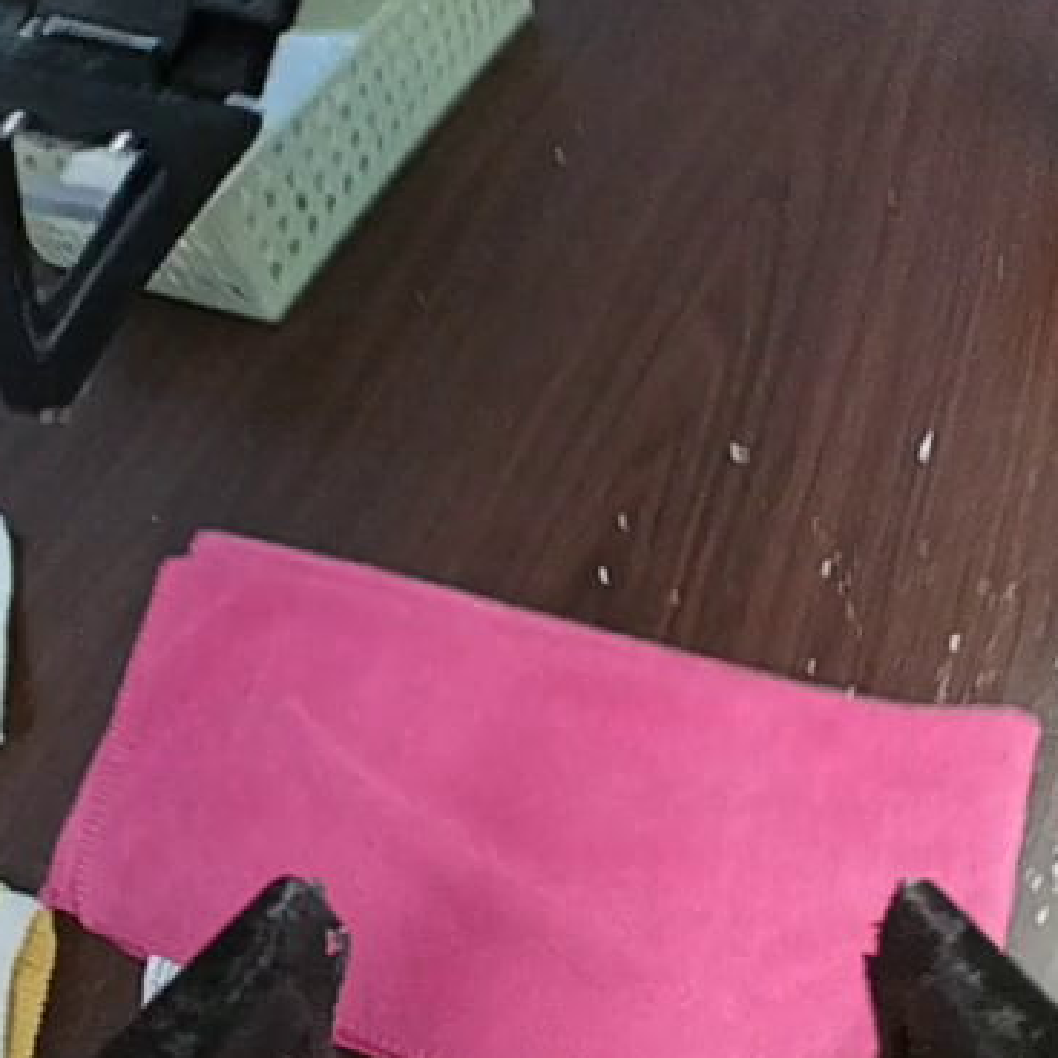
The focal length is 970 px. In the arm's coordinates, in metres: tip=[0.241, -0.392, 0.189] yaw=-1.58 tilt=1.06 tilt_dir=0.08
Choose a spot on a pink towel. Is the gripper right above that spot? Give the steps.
Pink towel: pixel (613, 858)
Going straight down, the gripper lands at: (703, 1004)
Gap right in the picture ≈ -0.025 m
Gap up in the picture ≈ 0.046 m
Picture right, in the arm's axes = (cos(yaw), sin(yaw)) = (cos(-1.58), sin(-1.58)) = (-0.009, -1.000)
Picture up, in the arm's axes = (-sin(yaw), cos(yaw)) = (1.000, -0.009)
Move = gap right × picture right + gap up × picture up = -0.025 × (-0.009, -1.000) + 0.046 × (1.000, -0.009) = (0.046, 0.025) m
Goal = tip + move = (0.241, -0.392) + (0.046, 0.025) = (0.287, -0.367) m
Distance to move = √(0.046² + 0.025²) = 0.052 m
Lined up (within 0.02 m)? 0.052 ≥ 0.02, so no
